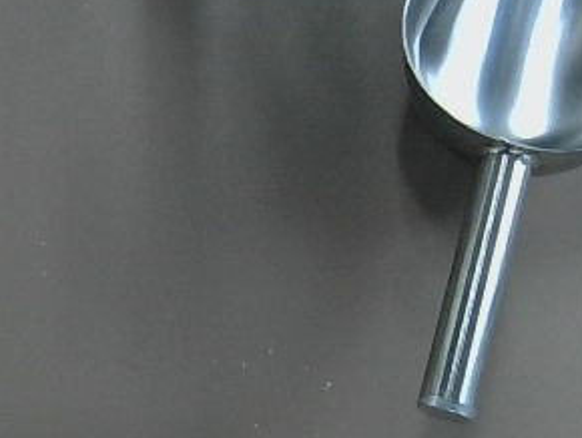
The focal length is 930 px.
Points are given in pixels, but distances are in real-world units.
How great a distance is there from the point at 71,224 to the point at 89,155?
2.9 centimetres

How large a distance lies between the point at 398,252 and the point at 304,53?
3.55 inches

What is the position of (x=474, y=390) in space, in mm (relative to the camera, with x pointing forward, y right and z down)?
(303, 59, 56)

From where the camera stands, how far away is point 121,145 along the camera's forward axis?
1.234ft

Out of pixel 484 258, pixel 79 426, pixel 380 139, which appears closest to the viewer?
pixel 484 258

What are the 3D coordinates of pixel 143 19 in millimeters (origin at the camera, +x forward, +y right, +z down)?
(389, -61, -83)

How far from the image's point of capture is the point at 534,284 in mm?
366

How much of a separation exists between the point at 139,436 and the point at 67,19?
17.5cm

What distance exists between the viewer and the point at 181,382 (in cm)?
35.5

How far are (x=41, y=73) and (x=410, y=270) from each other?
171mm

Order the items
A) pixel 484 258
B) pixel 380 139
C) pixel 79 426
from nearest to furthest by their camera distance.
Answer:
1. pixel 484 258
2. pixel 79 426
3. pixel 380 139

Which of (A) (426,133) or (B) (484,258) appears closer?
(B) (484,258)

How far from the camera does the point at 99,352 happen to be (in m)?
0.357

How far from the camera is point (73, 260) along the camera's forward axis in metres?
0.365

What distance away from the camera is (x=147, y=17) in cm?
38.9

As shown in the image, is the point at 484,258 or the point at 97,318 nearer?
the point at 484,258

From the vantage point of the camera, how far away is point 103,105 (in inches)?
14.96

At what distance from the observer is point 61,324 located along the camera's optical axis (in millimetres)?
359

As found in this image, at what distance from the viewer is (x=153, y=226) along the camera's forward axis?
1.210ft

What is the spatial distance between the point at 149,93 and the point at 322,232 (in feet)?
0.298

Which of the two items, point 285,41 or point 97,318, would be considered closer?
point 97,318

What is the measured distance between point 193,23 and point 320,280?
11.9 centimetres

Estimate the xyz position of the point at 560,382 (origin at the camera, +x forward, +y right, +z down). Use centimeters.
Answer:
(35.7, 10.2, 6.2)
